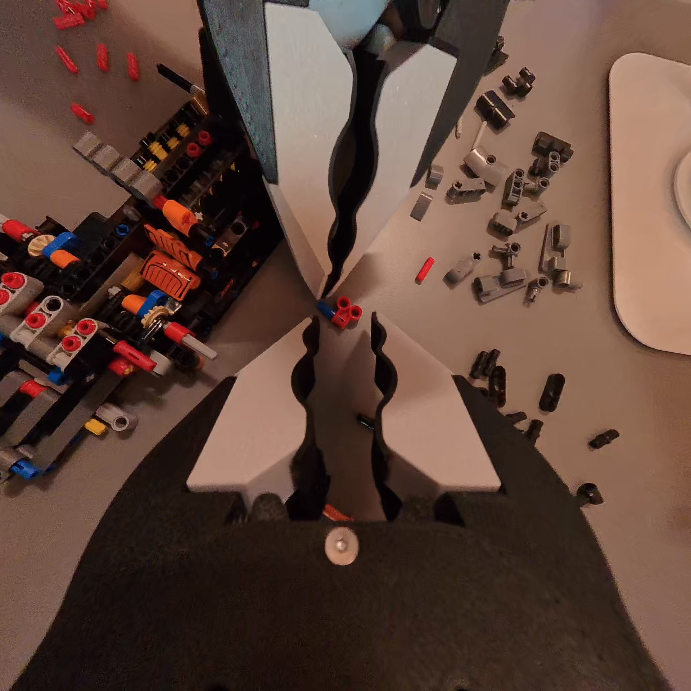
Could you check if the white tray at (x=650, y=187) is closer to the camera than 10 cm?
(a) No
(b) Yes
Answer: a
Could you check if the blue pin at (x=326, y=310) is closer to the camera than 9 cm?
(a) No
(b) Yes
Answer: a
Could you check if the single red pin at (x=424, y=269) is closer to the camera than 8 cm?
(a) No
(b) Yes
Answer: a
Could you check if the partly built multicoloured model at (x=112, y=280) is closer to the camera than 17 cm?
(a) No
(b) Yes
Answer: b
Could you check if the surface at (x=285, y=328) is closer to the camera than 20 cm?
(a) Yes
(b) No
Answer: a
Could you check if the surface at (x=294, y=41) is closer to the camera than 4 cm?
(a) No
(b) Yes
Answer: a
